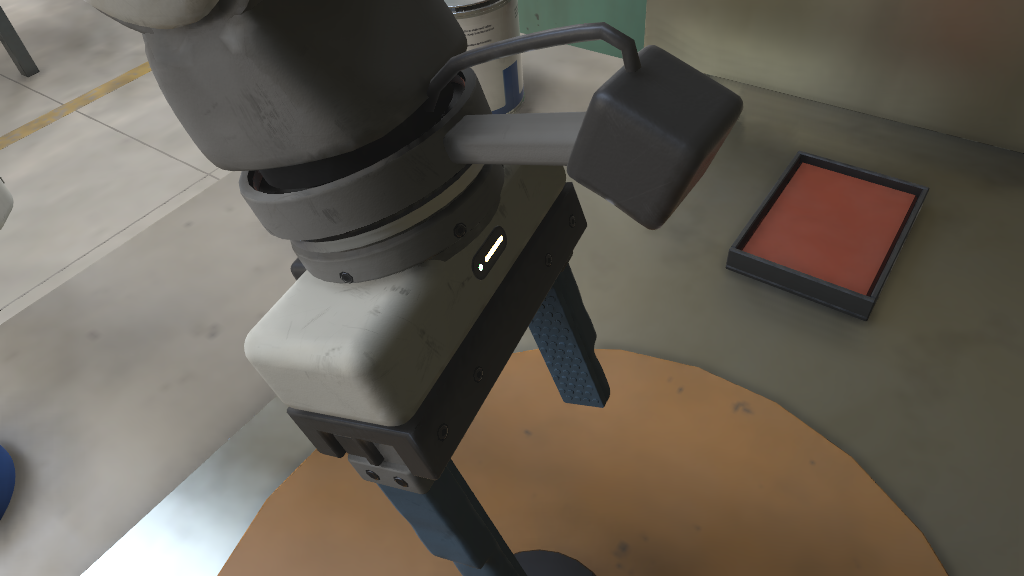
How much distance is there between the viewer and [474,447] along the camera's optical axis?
413mm

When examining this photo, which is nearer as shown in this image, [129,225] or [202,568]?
[202,568]

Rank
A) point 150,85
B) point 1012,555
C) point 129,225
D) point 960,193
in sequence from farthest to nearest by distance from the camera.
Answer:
point 150,85, point 129,225, point 960,193, point 1012,555

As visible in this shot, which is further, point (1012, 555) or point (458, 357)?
point (1012, 555)

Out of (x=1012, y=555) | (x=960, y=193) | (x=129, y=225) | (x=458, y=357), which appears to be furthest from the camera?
(x=129, y=225)

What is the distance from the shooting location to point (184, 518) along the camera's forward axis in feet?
1.343

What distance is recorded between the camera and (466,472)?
15.83 inches

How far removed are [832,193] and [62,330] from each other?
0.599 m

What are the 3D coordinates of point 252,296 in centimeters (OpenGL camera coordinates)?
(-20.1, -0.7, -54.9)

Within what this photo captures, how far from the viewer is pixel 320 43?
0.150 metres

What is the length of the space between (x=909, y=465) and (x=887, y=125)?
35.2 cm

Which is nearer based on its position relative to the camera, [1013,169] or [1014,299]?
[1014,299]

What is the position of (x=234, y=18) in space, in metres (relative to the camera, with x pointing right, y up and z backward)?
(-0.056, 0.055, -0.143)

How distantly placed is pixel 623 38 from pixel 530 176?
0.091 metres

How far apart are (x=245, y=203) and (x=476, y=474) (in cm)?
36.7

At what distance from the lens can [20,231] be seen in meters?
1.985

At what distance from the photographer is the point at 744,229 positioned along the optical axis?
517 mm

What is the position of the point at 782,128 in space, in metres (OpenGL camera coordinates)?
(0.243, 0.144, -0.636)

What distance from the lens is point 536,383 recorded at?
1.450 ft

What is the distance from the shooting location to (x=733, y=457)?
396 mm

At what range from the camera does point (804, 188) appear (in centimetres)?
55.4

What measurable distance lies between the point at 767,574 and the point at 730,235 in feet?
0.880

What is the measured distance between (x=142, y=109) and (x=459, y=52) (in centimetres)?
262.1
